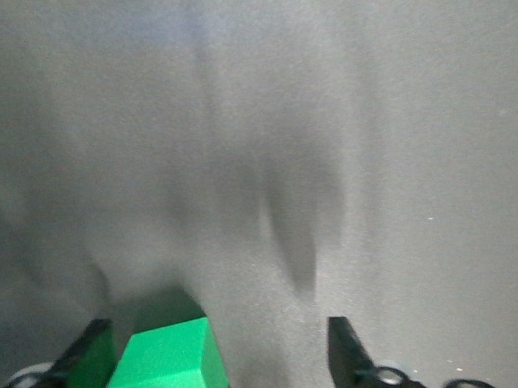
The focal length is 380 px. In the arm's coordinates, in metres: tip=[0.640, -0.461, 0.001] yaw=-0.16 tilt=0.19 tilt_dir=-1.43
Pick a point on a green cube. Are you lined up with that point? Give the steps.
Green cube: at (169, 378)
Spot straight below the gripper: (221, 344)
Gap right in the picture: about -0.016 m
Gap up in the picture: about 0.014 m (measured parallel to the ground, though from here the point appears below the landing spot)
Picture right, in the arm's axes = (cos(yaw), sin(yaw)) = (cos(-0.16), sin(-0.16)) = (0.987, -0.159)
Picture up, in the arm's axes = (-sin(yaw), cos(yaw)) = (0.159, 0.987)
Move = gap right * picture right + gap up * picture up = -0.016 * (0.987, -0.159) + 0.014 * (0.159, 0.987) = (-0.014, 0.016) m
Goal = tip + move = (0.640, -0.461) + (-0.014, 0.016) = (0.626, -0.445) m
Length of the move = sqrt((-0.014)^2 + 0.016^2) = 0.021 m
Lined up (within 0.02 m)? 0.021 >= 0.02, so no
